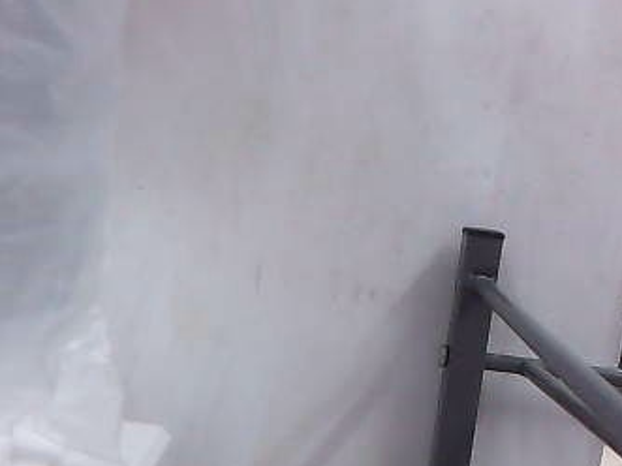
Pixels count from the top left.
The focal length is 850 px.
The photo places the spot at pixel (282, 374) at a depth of 487 mm.
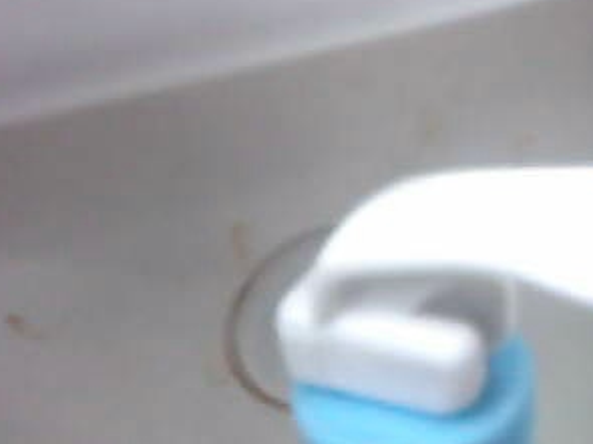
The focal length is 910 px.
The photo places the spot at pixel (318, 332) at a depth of 87 mm.
